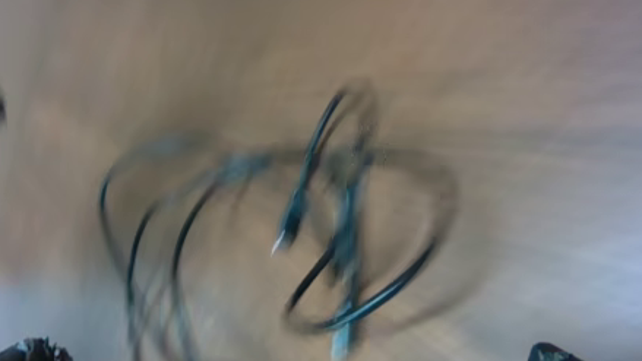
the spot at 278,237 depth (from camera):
32.2 cm.
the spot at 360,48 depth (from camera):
31.1 cm.
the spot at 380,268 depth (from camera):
26.1 cm.
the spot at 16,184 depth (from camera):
79.0 cm.
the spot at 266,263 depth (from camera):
32.3 cm.
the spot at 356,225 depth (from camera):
28.0 cm.
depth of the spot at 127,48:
58.2 cm.
